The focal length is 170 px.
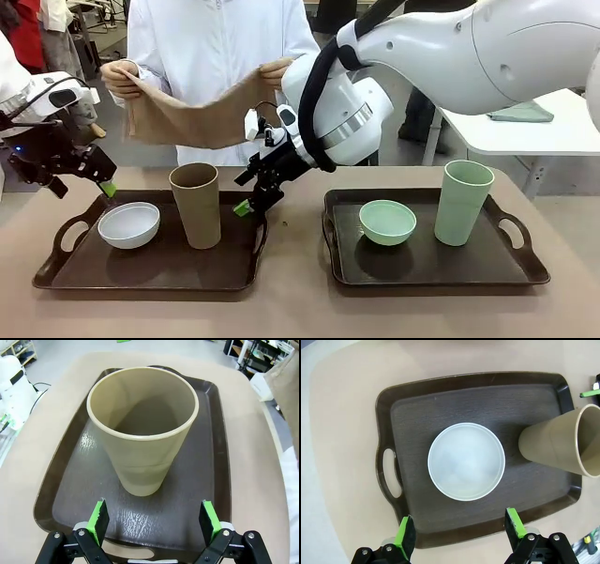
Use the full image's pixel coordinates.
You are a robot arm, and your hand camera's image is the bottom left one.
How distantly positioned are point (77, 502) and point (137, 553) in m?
0.12

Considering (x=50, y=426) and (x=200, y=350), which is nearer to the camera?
(x=50, y=426)

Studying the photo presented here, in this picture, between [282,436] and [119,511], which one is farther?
[282,436]

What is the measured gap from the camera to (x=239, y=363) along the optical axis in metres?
2.06

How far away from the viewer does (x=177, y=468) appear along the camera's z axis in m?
0.27

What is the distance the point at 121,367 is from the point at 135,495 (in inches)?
14.33

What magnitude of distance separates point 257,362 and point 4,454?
2627 mm

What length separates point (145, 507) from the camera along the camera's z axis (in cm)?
23.8

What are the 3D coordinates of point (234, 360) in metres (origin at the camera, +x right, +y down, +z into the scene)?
(1.425, -1.642, 2.332)

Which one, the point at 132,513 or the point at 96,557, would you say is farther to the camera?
the point at 132,513

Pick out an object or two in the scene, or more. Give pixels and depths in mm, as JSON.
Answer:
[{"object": "upright brown cup", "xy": [142, 442], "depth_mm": 108}]

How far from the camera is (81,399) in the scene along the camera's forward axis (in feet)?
1.17

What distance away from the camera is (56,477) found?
0.24m

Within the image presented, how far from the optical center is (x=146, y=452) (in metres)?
0.12

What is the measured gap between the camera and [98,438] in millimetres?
293

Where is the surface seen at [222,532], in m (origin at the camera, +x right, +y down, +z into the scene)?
(0.044, 0.047, 0.090)

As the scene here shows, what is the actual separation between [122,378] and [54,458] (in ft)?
0.60

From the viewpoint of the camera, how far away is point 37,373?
6.368 ft
